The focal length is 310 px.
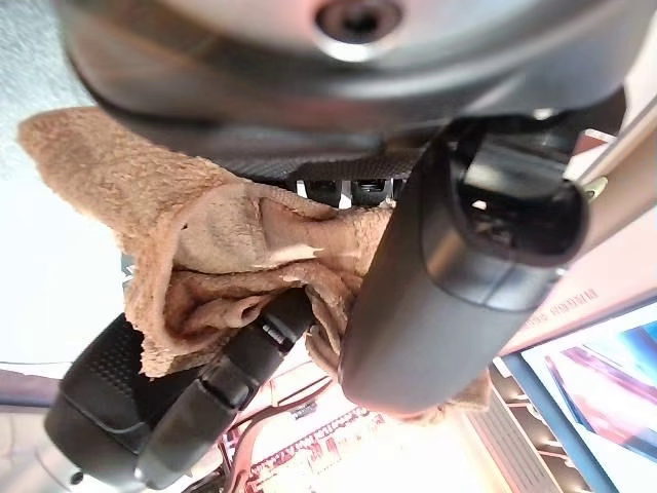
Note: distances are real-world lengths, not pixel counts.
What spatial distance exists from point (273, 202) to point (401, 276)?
7.9cm

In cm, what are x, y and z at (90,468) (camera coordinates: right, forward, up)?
(-12.7, 15.4, -10.4)

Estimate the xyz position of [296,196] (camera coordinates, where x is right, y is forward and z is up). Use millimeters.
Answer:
(-20, 127, 26)

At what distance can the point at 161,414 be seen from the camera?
6.51 inches

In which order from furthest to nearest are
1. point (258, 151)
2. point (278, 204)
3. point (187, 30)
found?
1. point (278, 204)
2. point (258, 151)
3. point (187, 30)

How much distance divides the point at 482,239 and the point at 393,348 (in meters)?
0.034

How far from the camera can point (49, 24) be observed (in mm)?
179

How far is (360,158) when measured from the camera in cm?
7.5

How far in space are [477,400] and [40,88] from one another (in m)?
0.322

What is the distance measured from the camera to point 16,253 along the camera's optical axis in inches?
12.08

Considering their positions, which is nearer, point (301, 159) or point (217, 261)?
point (301, 159)

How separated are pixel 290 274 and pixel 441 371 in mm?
84

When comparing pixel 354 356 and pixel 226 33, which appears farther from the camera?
pixel 354 356

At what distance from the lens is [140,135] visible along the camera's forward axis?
0.209 ft

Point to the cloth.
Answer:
[195, 257]

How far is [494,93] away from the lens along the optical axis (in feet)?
0.152

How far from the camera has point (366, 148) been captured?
64 millimetres

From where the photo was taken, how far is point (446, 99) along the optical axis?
0.157 ft
